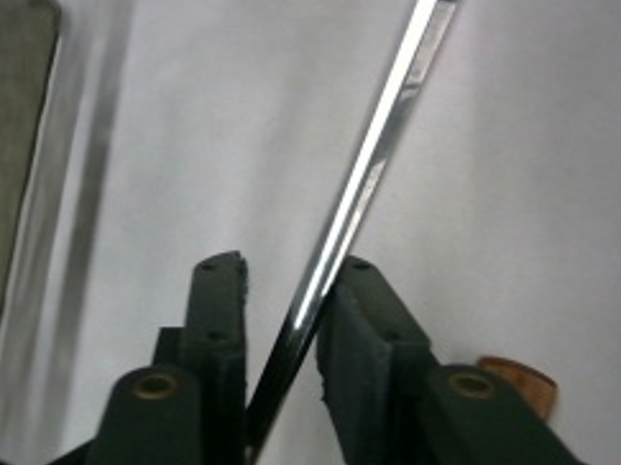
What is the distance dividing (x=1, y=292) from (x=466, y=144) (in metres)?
0.13

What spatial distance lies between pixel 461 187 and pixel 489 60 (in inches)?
1.39

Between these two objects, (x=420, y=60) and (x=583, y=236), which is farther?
(x=583, y=236)

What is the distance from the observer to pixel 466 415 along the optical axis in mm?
65

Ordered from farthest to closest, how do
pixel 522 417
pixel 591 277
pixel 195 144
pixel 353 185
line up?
pixel 195 144
pixel 591 277
pixel 353 185
pixel 522 417

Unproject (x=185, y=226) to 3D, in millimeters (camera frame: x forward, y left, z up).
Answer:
(147, 34, 2)

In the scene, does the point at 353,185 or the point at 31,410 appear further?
the point at 31,410

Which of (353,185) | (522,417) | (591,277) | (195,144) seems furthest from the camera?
(195,144)

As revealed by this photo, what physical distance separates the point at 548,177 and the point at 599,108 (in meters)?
0.02

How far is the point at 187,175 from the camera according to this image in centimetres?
15.2

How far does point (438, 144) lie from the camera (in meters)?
0.14

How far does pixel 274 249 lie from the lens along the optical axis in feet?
0.47

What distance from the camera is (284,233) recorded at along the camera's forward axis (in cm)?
14.3

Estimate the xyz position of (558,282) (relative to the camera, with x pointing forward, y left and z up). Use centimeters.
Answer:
(13.2, -5.4, -1.1)

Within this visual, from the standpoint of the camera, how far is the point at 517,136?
0.470 ft

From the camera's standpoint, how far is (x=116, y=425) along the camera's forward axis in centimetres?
5.8

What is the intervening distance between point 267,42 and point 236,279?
0.302 feet

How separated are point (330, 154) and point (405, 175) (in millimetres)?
20

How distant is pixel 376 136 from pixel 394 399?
3.7 cm

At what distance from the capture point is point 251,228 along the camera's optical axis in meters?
0.14

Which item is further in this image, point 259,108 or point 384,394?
point 259,108

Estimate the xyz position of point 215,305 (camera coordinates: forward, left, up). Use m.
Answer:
(0.084, 0.015, -0.011)

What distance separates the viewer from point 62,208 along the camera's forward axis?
0.503 ft
